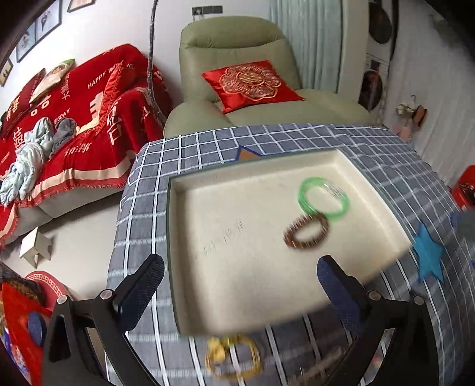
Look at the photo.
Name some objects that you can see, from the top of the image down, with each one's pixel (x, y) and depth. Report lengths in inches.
- red embroidered pillow: [123, 76]; 24.0 in
- red embroidered pillow: [239, 86]; 29.2 in
- green leather armchair: [347, 109]; 27.3 in
- green bracelet: [309, 182]; 10.6 in
- brown bead bracelet: [289, 239]; 7.7 in
- white shallow box: [232, 270]; 7.4 in
- yellow bracelet: [215, 354]; 5.0 in

